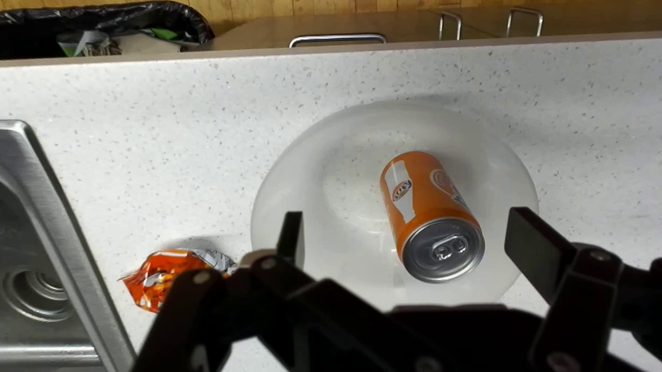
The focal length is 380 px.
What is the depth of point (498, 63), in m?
0.291
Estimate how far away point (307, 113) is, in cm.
31.2
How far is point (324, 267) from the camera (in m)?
0.347
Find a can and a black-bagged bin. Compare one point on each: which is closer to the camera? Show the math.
Can: pixel (421, 191), depth ≈ 26.2 cm
Black-bagged bin: pixel (186, 21), depth ≈ 64.4 cm
Compare the depths: 26.2 < 64.4
Closer to the camera: can
